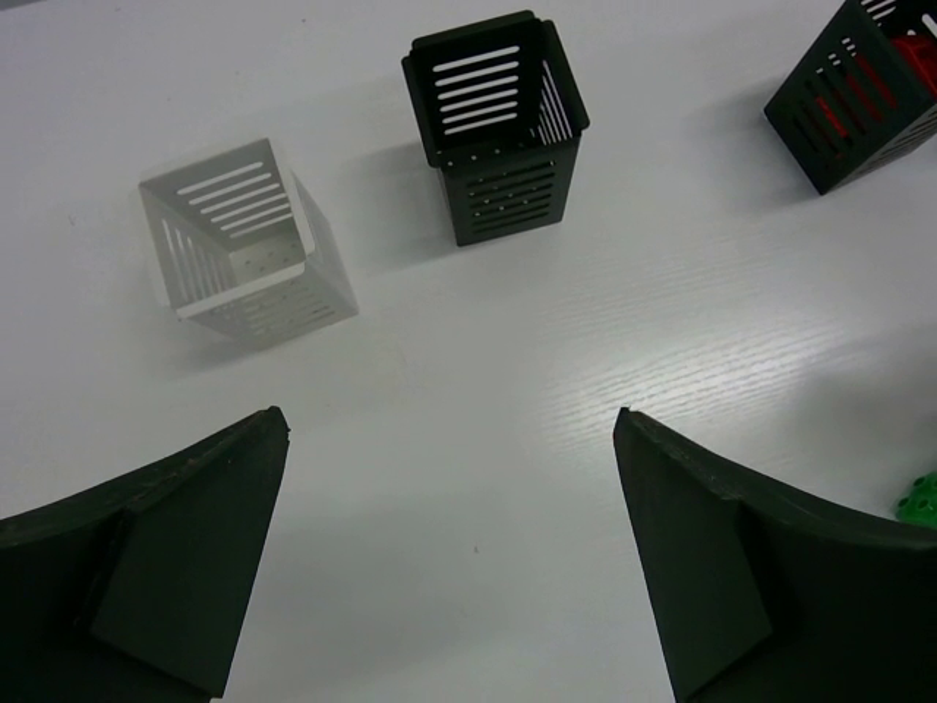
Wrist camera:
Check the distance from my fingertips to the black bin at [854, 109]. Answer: Close to 336 mm.
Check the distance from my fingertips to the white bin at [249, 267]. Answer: Close to 300 mm.
